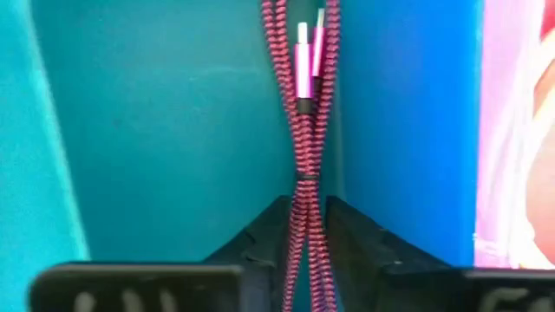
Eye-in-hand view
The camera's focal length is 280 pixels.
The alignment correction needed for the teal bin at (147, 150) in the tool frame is 6.3cm left and 2.0cm up.
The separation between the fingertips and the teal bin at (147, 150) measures 6.7cm.
